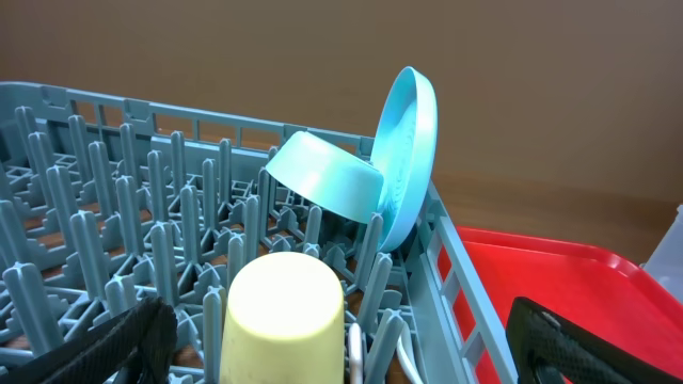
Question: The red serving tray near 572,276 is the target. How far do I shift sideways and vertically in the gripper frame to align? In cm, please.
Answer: You'd move 27.3 cm to the right and 19.6 cm down.

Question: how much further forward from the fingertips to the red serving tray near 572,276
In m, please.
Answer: 0.252 m.

